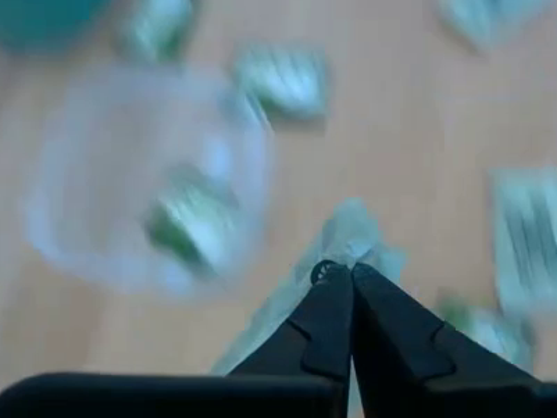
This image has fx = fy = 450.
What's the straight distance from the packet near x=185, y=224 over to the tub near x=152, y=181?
Looks like 3.1cm.

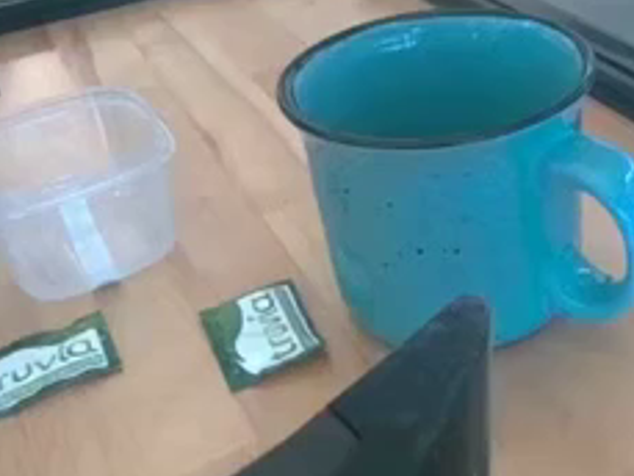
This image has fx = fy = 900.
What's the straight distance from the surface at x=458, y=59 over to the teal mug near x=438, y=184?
Looks like 9.2cm.

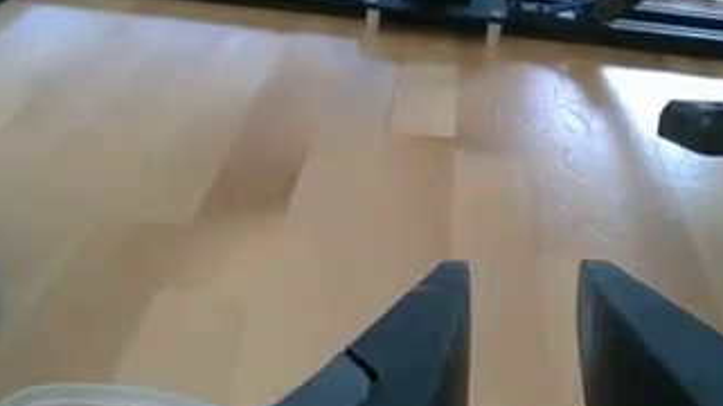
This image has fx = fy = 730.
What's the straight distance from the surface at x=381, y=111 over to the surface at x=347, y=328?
Looks like 21.3cm.

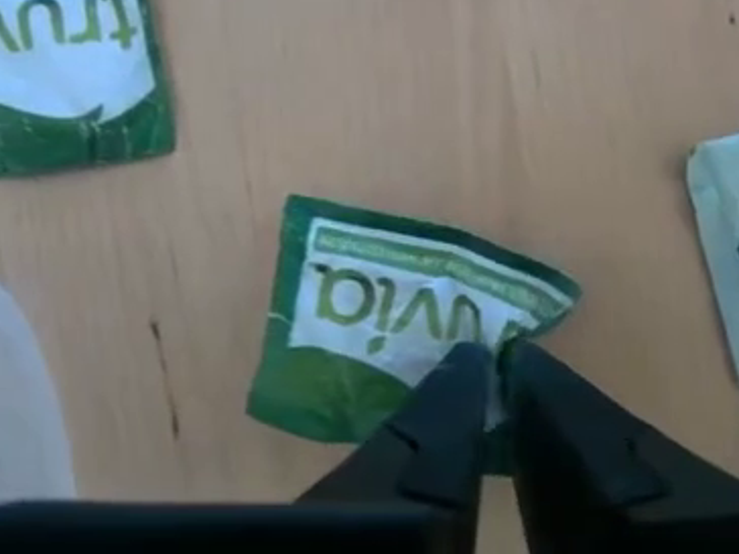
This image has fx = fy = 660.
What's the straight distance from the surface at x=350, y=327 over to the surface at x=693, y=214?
Looks like 5.9cm.

